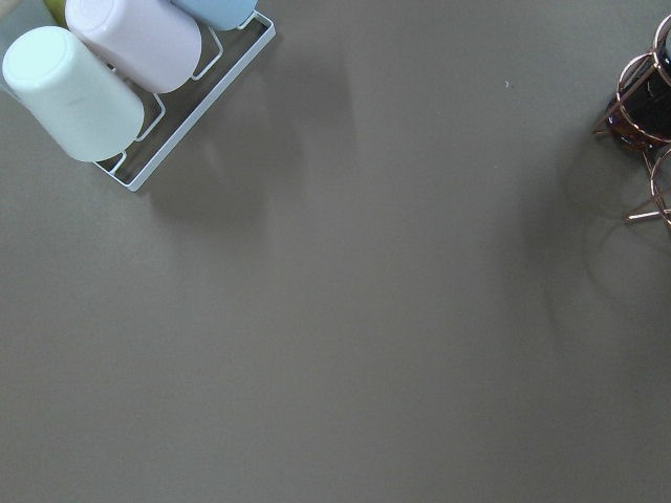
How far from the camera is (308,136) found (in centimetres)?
47.9

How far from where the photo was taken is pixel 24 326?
1.481 ft

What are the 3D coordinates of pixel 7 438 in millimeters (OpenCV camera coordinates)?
(-290, 163, 427)

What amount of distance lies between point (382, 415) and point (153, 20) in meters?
0.362

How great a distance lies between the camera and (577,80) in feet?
1.559

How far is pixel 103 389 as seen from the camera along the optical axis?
43.3cm

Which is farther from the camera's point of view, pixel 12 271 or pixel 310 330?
pixel 12 271

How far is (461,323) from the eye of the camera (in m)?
0.426

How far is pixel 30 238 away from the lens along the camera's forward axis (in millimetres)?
473

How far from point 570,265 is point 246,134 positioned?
12.90 inches

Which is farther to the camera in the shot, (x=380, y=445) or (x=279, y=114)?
(x=279, y=114)

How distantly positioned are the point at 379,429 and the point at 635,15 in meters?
0.477

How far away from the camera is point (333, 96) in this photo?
1.601ft

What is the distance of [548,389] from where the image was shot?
40.8 centimetres

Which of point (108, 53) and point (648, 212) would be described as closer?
point (108, 53)

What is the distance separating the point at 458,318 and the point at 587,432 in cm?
13.7

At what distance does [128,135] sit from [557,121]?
1.272 feet

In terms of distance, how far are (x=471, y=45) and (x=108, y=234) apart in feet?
1.325

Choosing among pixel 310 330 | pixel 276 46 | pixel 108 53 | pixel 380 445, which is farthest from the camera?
pixel 276 46

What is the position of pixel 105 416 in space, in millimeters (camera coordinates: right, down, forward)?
(-202, 142, 427)

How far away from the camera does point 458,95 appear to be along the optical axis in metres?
0.479

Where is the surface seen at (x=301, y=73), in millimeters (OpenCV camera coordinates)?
(-35, -184, 497)

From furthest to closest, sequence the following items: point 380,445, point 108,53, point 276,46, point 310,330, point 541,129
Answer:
point 276,46, point 541,129, point 310,330, point 380,445, point 108,53
